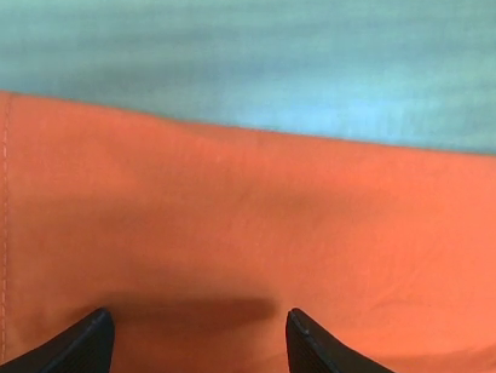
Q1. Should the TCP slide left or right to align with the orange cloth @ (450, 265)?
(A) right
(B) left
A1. A

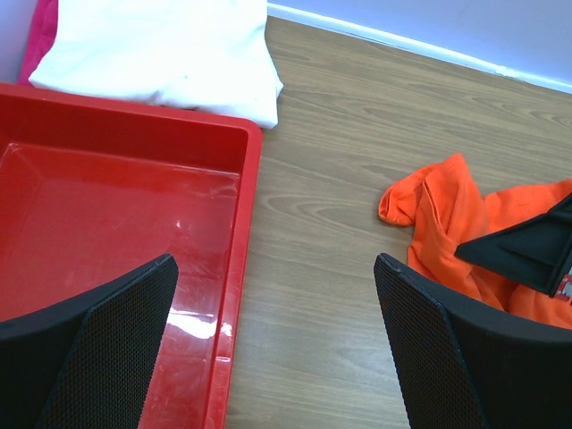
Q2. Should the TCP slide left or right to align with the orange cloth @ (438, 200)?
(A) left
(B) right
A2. B

